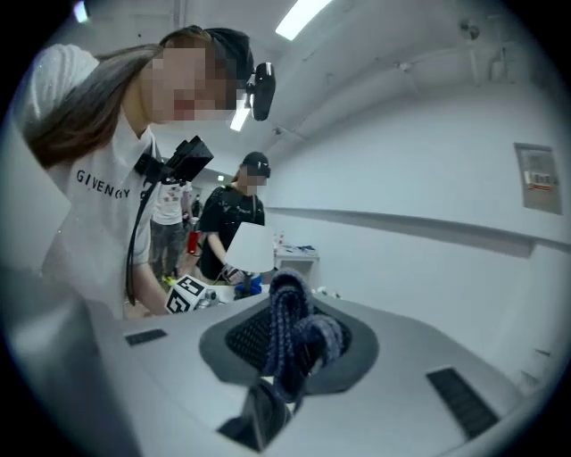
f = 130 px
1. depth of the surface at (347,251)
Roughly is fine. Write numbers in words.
one hundred sixty-seven centimetres
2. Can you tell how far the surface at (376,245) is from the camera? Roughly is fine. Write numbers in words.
one hundred thirty-six centimetres
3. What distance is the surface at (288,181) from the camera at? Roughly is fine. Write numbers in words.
three hundred four centimetres
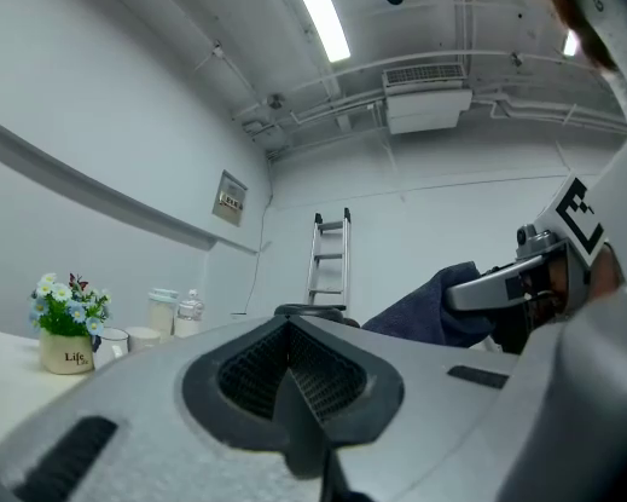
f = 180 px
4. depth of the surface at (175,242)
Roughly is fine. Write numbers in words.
one hundred thirty-nine centimetres
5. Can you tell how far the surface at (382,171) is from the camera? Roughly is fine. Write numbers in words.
two hundred twenty centimetres
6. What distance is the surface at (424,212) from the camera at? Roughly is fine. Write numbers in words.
one hundred ninety-three centimetres
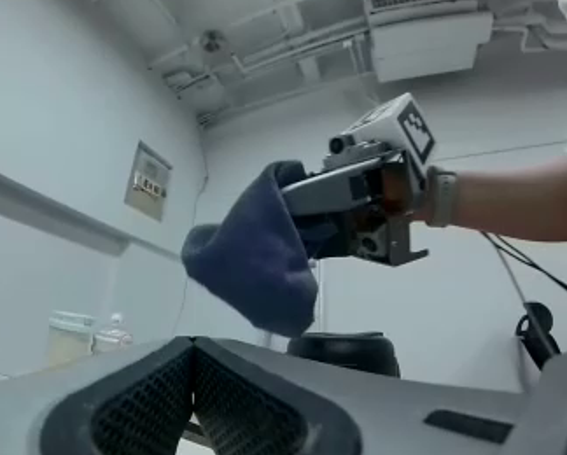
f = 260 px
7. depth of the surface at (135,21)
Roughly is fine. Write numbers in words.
one hundred sixty-one centimetres
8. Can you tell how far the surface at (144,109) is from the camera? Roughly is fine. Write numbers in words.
one hundred eighty-seven centimetres
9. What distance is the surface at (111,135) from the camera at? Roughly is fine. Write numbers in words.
one hundred fifty centimetres
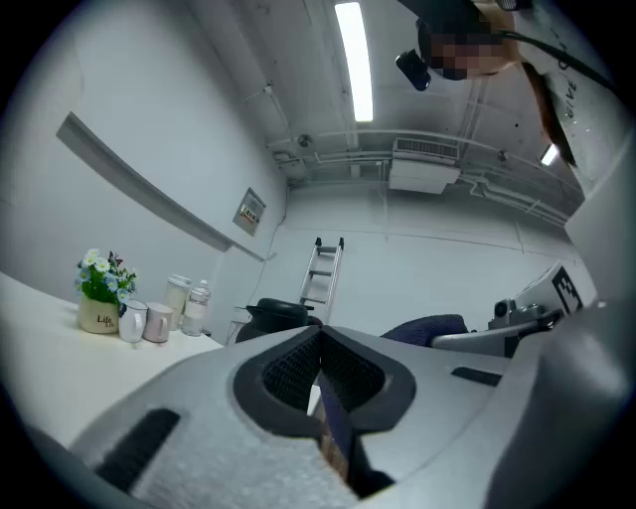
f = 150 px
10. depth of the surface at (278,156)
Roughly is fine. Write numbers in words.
two hundred twenty-five centimetres
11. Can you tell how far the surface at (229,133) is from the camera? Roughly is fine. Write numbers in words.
one hundred thirty-five centimetres
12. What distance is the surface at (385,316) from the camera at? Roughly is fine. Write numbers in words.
one hundred seventy-six centimetres
